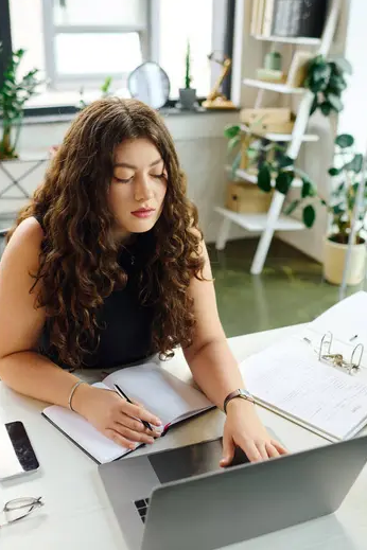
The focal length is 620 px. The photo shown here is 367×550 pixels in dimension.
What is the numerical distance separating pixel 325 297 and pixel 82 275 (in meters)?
2.41

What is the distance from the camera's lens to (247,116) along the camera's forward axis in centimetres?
373

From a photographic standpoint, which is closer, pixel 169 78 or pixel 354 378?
pixel 354 378

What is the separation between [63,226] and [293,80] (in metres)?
2.60

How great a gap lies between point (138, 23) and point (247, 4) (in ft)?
2.25

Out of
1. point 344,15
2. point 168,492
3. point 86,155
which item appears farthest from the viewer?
point 344,15

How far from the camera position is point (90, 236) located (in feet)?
4.19

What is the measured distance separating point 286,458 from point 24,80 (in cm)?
281

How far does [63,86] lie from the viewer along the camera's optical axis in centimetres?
389

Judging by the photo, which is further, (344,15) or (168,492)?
(344,15)

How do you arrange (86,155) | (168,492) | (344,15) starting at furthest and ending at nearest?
(344,15) > (86,155) > (168,492)

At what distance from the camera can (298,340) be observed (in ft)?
4.83

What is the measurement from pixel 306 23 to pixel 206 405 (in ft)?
9.30

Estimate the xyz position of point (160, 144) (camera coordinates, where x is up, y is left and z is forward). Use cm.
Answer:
(25, 4, 122)

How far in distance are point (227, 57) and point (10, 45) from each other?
1.37 meters

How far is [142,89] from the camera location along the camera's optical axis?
352 cm

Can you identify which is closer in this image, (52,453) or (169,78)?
(52,453)

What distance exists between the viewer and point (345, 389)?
50.4 inches

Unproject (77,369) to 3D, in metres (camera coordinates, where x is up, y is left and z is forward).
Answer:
(-0.21, 0.23, 1.36)

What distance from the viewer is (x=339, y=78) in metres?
3.39

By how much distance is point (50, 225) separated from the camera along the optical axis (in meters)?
1.26

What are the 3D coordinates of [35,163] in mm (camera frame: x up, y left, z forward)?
(588, 781, 3270)

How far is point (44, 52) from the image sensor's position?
3.73m
